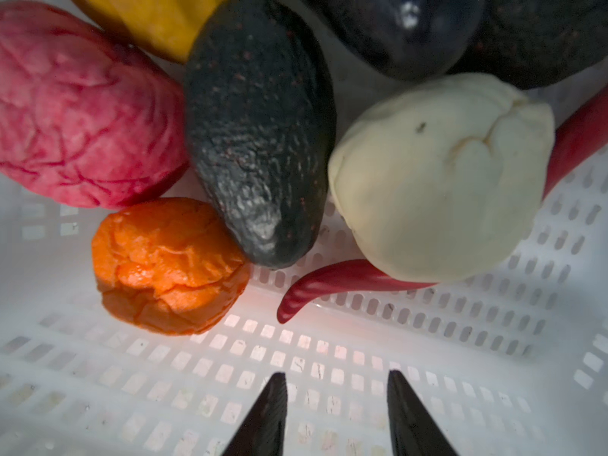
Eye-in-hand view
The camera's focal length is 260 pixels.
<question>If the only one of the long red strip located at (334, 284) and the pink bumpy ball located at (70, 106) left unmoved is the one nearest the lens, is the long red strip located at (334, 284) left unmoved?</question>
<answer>no</answer>
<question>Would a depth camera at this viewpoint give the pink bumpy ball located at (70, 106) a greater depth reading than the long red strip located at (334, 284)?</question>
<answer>no</answer>
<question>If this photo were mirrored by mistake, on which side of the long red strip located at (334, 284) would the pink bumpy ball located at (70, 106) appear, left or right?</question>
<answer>right</answer>
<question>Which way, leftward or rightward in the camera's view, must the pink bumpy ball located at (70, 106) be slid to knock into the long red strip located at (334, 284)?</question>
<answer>rightward</answer>
